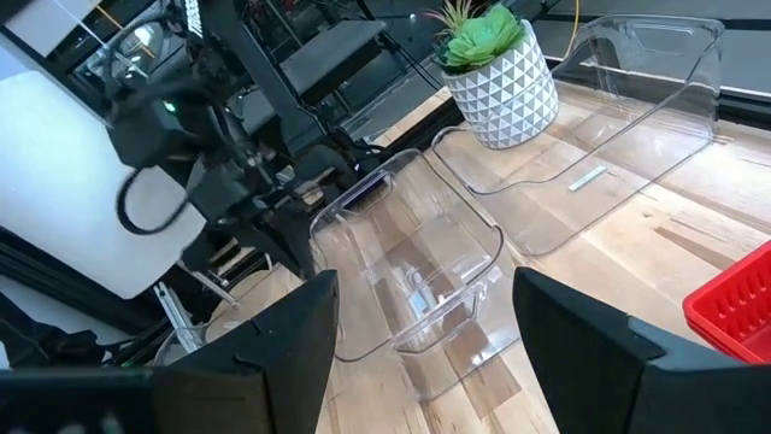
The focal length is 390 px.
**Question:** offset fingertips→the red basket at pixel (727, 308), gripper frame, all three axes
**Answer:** right by 20 centimeters, down by 8 centimeters, forward by 11 centimeters

